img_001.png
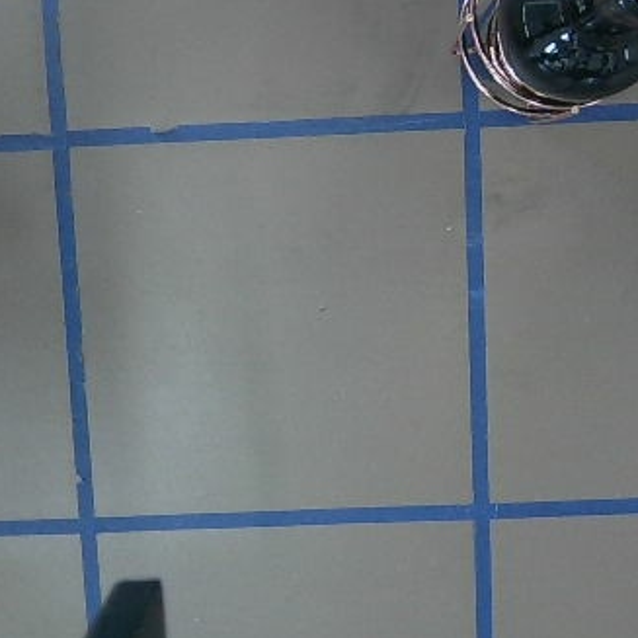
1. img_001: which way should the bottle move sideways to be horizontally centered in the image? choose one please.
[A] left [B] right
A
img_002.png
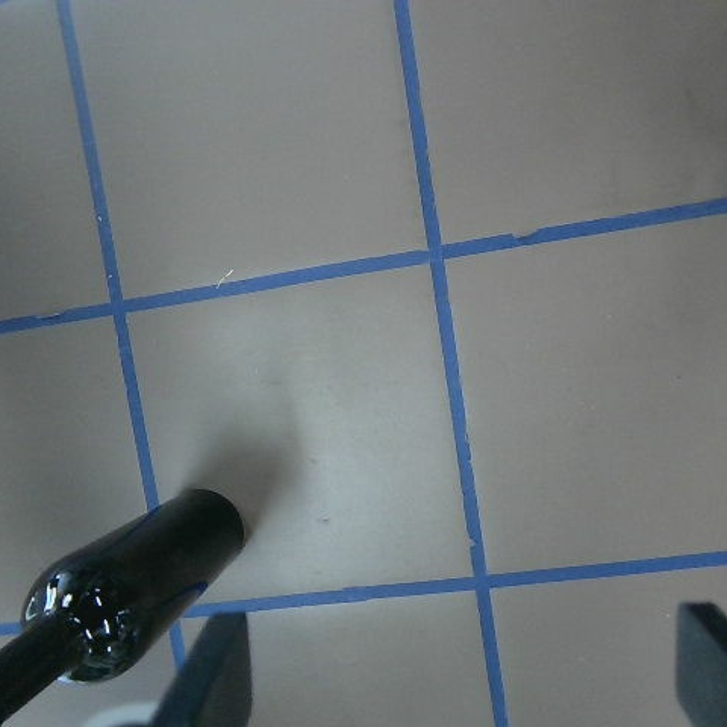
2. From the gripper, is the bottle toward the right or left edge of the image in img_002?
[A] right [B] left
B
